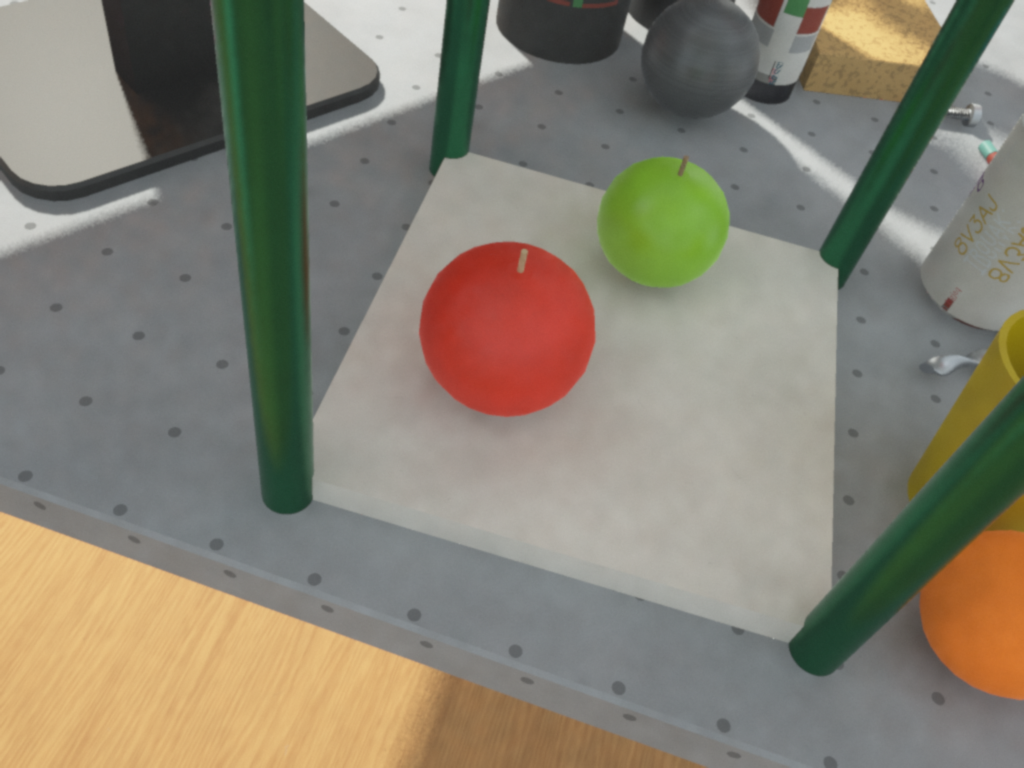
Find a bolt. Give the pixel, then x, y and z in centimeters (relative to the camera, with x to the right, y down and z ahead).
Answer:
(966, 114), at (31.1, -18.4, 63.4)

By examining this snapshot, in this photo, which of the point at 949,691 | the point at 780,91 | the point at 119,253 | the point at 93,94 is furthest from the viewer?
the point at 780,91

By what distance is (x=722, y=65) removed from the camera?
543 mm

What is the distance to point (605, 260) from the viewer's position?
474 millimetres

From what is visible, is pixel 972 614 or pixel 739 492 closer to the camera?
pixel 972 614

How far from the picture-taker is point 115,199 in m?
0.470

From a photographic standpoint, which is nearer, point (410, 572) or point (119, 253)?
point (410, 572)

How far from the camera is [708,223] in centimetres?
42.7

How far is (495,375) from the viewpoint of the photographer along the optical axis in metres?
0.356

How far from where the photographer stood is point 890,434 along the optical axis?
44.9cm

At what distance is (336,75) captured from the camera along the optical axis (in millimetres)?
550

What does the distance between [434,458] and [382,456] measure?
0.021 meters

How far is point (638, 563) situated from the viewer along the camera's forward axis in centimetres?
36.5

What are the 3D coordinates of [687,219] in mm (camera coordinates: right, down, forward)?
(80, -75, 423)

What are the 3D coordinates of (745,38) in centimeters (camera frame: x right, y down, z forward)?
(13.7, -20.3, 54.5)

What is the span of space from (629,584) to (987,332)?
278 millimetres

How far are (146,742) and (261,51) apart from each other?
3.154ft

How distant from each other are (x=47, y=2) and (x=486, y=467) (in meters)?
0.411
